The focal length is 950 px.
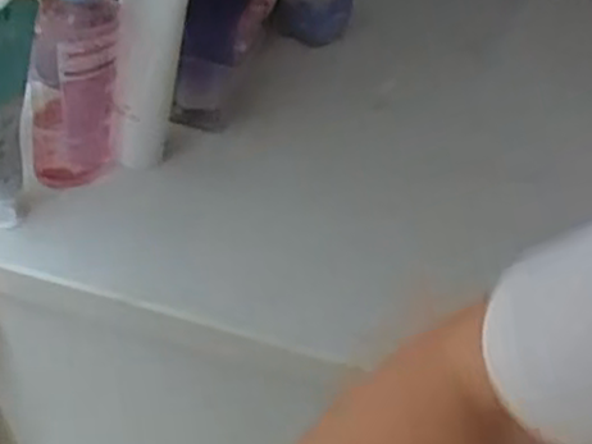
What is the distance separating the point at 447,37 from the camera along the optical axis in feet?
3.331

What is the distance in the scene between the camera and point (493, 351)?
36.0 centimetres

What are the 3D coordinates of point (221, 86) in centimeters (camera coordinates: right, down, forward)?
(-5.8, -10.1, 72.9)

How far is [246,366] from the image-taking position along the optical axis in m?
0.582

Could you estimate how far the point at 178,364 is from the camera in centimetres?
59.3

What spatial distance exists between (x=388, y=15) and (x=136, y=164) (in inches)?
15.97

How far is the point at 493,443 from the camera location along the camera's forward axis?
1.290 feet

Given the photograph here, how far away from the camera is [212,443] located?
63.9 centimetres

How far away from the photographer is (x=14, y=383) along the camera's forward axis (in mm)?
665

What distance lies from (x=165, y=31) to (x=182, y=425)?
268mm

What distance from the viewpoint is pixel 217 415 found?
2.035ft

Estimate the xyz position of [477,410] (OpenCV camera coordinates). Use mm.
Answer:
(72, 76, 390)

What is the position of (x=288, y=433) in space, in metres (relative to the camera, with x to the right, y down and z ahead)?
(-0.004, 0.138, 0.613)

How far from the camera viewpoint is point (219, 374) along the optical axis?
1.938ft
